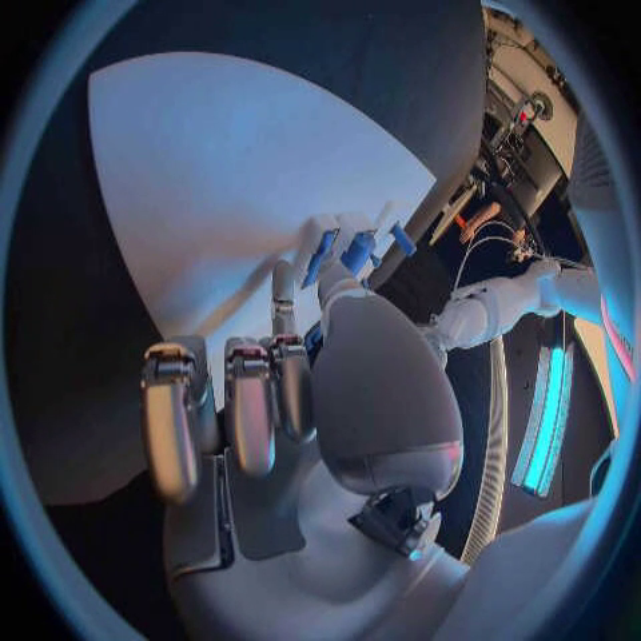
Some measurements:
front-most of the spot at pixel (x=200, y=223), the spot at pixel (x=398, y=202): the spot at pixel (x=200, y=223)
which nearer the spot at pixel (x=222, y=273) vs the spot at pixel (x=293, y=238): the spot at pixel (x=222, y=273)
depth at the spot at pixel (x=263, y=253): 4.4 inches
